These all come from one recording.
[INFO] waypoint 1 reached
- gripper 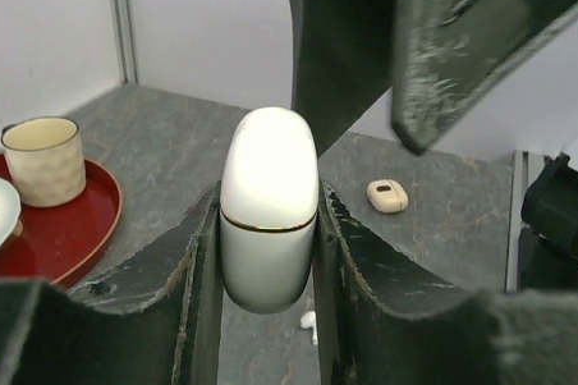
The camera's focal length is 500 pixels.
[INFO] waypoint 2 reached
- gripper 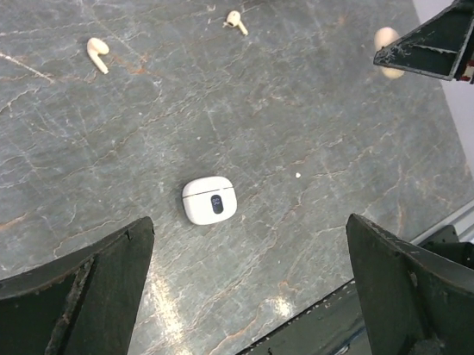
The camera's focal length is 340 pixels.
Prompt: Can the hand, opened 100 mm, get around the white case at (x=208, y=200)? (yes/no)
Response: Yes.

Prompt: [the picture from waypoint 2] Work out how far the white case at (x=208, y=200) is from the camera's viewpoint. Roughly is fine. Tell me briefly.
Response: It's about 320 mm away.

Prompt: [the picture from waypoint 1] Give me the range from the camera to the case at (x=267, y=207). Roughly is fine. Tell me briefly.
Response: I'd say 109 mm.

